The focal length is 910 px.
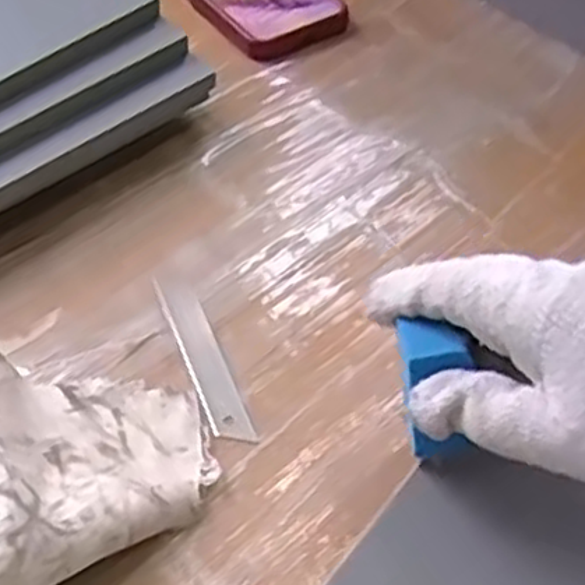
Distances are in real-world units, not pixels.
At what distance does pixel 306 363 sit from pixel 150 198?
13.6cm

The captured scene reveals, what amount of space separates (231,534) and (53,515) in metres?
0.078

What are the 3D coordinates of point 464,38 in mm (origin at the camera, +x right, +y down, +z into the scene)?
(112, -166, 612)

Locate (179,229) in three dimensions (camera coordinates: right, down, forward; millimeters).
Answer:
(-61, -34, 486)

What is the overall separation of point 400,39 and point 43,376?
13.51 inches

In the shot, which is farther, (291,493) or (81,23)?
(81,23)

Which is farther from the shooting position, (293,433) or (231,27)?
(231,27)

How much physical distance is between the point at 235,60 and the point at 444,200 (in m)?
0.178

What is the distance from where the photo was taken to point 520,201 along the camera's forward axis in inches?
20.59

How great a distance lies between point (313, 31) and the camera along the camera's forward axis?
61.7cm

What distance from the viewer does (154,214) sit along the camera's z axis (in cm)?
49.4

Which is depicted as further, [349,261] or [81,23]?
[81,23]

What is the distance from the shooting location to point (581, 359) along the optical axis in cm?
29.8

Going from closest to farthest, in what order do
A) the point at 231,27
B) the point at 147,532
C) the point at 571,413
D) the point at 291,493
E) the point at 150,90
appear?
the point at 571,413 < the point at 147,532 < the point at 291,493 < the point at 150,90 < the point at 231,27

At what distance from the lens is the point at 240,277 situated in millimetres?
467

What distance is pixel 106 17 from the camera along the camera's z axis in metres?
0.535

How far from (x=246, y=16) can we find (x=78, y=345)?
28.3 centimetres

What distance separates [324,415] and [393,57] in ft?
0.946

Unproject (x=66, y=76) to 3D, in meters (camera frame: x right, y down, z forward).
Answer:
(-0.136, -0.130, 0.546)

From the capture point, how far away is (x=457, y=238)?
0.502 m

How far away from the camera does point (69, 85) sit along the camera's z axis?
1.791 feet

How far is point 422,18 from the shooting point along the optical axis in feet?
2.082

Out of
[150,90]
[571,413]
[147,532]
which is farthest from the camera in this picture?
[150,90]
